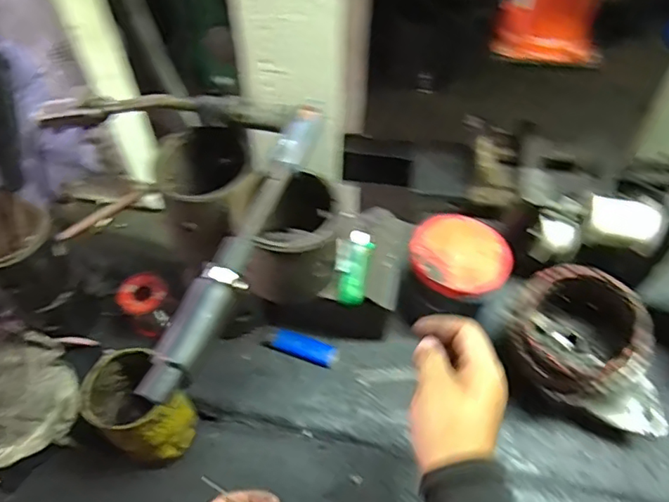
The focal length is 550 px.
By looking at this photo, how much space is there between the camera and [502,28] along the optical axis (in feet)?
2.456

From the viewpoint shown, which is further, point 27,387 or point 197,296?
point 27,387

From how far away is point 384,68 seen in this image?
85.62 inches

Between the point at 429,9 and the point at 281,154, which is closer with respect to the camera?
the point at 281,154

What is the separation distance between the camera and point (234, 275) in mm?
382

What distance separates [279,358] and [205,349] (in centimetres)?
25.4

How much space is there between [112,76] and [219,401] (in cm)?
35.5

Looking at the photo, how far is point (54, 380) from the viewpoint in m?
0.572

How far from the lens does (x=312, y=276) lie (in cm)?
44.9

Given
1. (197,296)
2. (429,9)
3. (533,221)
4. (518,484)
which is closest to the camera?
(197,296)

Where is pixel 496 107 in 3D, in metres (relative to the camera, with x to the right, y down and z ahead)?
(0.615, -0.545, 2.152)

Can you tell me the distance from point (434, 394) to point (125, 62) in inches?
17.26

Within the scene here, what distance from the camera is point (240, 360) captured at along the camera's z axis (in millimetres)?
610

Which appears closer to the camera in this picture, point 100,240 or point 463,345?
point 463,345

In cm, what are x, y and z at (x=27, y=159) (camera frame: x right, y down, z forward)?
(-37.0, -11.1, 64.8)

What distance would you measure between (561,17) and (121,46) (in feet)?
1.747

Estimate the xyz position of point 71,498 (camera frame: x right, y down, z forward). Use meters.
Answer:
(-0.260, 0.245, 0.532)

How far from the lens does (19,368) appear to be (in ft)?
1.891

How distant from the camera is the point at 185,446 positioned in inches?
21.33

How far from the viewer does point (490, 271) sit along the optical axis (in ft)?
1.827

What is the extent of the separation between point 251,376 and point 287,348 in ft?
0.166

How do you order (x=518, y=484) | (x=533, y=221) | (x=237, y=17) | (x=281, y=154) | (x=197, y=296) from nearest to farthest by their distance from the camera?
1. (x=197, y=296)
2. (x=281, y=154)
3. (x=518, y=484)
4. (x=533, y=221)
5. (x=237, y=17)

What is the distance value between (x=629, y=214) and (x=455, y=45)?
1664 mm
